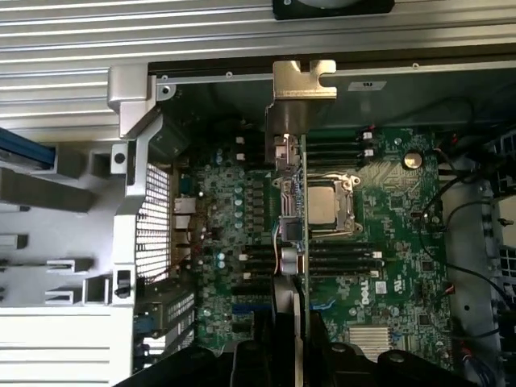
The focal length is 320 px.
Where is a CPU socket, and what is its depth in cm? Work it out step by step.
Pixel: (330, 189)
Opposite edges: (332, 173), (335, 233)
Span in the image = √((335 − 332)² + (233 − 173)²) = 60 px
True span ≈ 7.0 cm
Distance from the camera = focal length × true span ÷ span in the image = 320 × 7.0 ÷ 60 = 37.3 cm
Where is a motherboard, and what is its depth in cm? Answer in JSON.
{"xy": [376, 286], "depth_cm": 35.7}
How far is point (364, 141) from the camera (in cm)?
36.7
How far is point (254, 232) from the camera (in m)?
0.37
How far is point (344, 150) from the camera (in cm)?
37.6
